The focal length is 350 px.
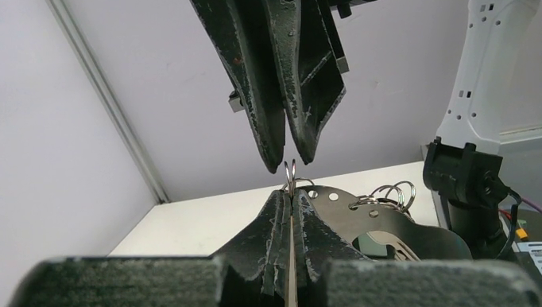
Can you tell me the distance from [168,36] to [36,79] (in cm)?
28.7

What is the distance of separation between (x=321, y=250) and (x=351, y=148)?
2.413 feet

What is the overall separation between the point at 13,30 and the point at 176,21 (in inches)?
12.56

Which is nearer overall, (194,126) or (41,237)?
(41,237)

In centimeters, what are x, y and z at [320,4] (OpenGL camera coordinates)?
(2.8, 8.2, -18.8)

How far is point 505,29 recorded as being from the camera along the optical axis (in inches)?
14.58

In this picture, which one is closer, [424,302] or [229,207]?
[424,302]

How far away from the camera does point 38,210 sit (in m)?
0.708

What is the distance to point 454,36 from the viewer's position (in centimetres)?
63.6

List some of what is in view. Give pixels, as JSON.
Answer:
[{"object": "thin metal keyring", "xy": [290, 172]}]

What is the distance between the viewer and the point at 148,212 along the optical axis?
0.938 m

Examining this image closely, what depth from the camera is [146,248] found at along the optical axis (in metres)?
0.757

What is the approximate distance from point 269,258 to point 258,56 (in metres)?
0.113

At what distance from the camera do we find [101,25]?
2.745ft

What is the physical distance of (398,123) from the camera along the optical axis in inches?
29.14

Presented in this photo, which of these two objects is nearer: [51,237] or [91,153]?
[51,237]

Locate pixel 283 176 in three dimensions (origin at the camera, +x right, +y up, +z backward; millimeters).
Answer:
(33, -60, -879)

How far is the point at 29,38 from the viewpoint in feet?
2.475
